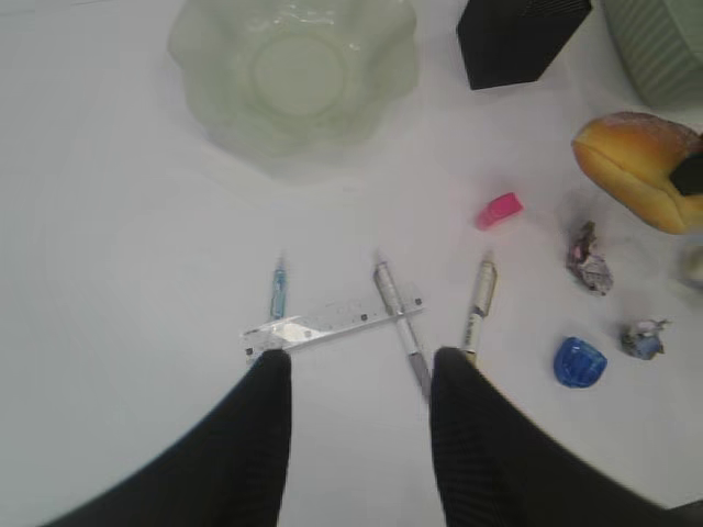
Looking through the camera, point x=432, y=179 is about 51.4 centimeters away.
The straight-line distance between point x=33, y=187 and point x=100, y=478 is 25.4 centimeters.
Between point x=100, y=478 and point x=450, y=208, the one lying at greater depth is point x=450, y=208.
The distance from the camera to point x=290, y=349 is 45.8 centimeters.
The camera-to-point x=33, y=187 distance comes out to 47.9 centimeters.
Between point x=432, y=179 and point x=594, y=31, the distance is 24.7 centimeters.
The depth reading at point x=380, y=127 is 52.4 centimeters.
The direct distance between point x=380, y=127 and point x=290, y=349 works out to 22.8 centimeters.
